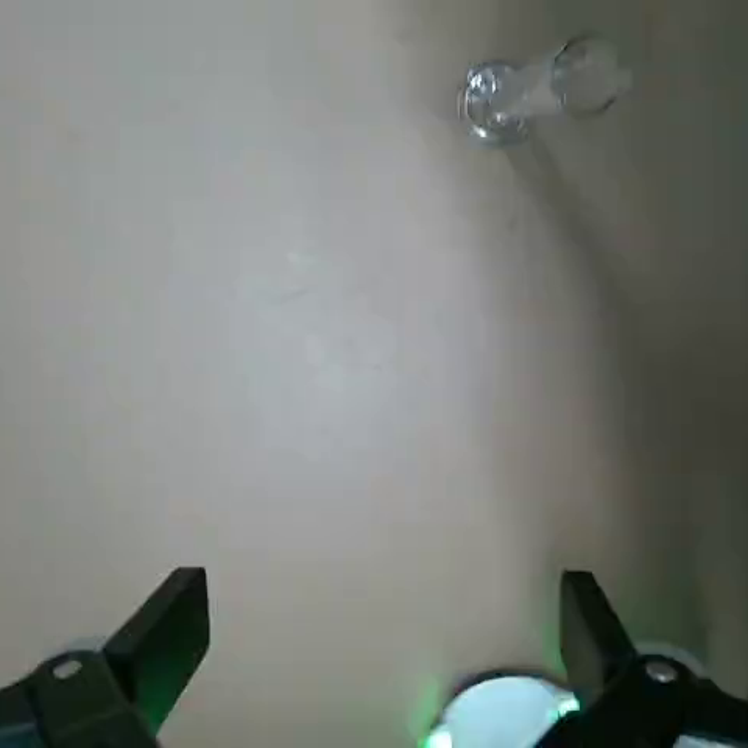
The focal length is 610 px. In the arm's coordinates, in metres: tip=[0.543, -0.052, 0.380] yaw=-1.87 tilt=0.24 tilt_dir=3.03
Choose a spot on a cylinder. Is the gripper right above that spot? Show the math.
Cylinder: at (530, 95)
Spot straight below the gripper: (397, 283)
Offset right in the image ≈ 0.105 m
Offset up in the image ≈ 0.145 m
Image right, in the arm's axes = (cos(yaw), sin(yaw)) = (cos(-1.87), sin(-1.87)) = (-0.295, -0.956)
Image up, in the arm's axes = (-sin(yaw), cos(yaw)) = (0.956, -0.295)
Move = offset right · image right + offset up · image up = 0.105 · (-0.295, -0.956) + 0.145 · (0.956, -0.295) = (0.108, -0.143) m
New position = tip + move = (0.543, -0.052) + (0.108, -0.143) = (0.651, -0.195) m
Length of the move = √(0.108² + (-0.143)²) = 0.179 m
Lined up (within 0.02 m)? 0.179 ≥ 0.02, so no
